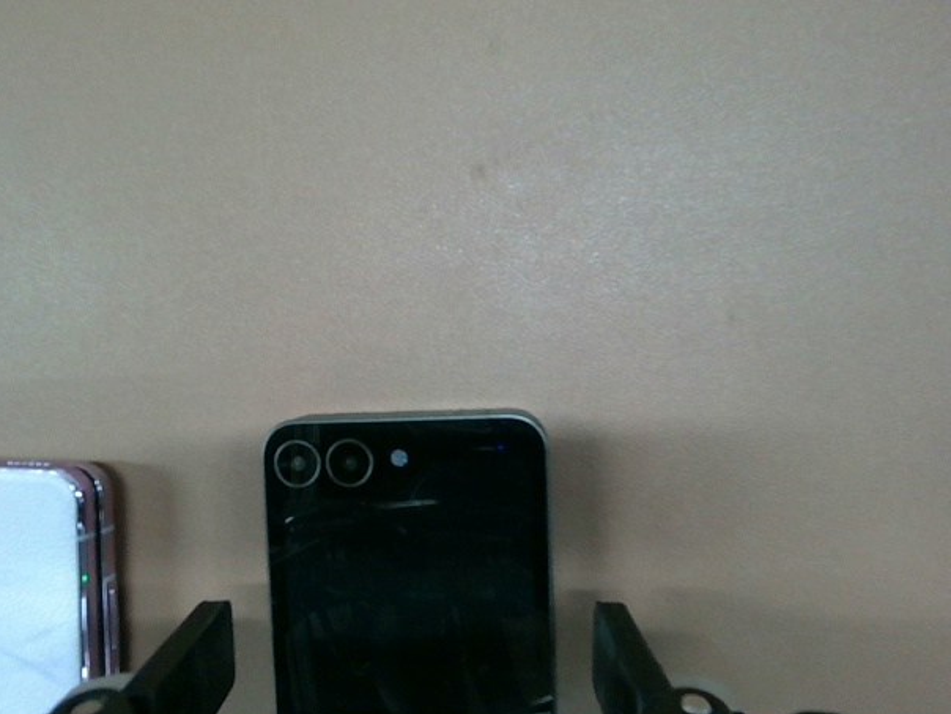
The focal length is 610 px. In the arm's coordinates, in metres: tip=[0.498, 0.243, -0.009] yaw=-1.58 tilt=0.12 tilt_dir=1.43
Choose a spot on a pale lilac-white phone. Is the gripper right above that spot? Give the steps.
Pale lilac-white phone: at (7, 588)
Spot straight below the gripper: (413, 616)
Offset right in the image: about -0.105 m
Offset up in the image: about 0.012 m
Image right, in the arm's axes = (cos(yaw), sin(yaw)) = (cos(-1.58), sin(-1.58)) = (-0.009, -1.000)
Image up, in the arm's axes = (-sin(yaw), cos(yaw)) = (1.000, -0.009)
Move = offset right * image right + offset up * image up = -0.105 * (-0.009, -1.000) + 0.012 * (1.000, -0.009) = (0.013, 0.105) m
Goal = tip + move = (0.498, 0.243) + (0.013, 0.105) = (0.511, 0.348) m
Distance to move = sqrt(0.013^2 + 0.105^2) = 0.106 m
Lined up (within 0.02 m)? 0.106 >= 0.02, so no
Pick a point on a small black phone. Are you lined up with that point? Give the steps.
Small black phone: at (411, 576)
Spot straight below the gripper: (413, 616)
Offset right in the image: about 0.002 m
Offset up in the image: about 0.017 m
Image right, in the arm's axes = (cos(yaw), sin(yaw)) = (cos(-1.58), sin(-1.58)) = (-0.009, -1.000)
Image up, in the arm's axes = (-sin(yaw), cos(yaw)) = (1.000, -0.009)
Move = offset right * image right + offset up * image up = 0.002 * (-0.009, -1.000) + 0.017 * (1.000, -0.009) = (0.017, -0.002) m
Goal = tip + move = (0.498, 0.243) + (0.017, -0.002) = (0.515, 0.241) m
Distance to move = sqrt(0.017^2 + (-0.002)^2) = 0.017 m
Lined up (within 0.02 m)? 0.017 < 0.02, so yes
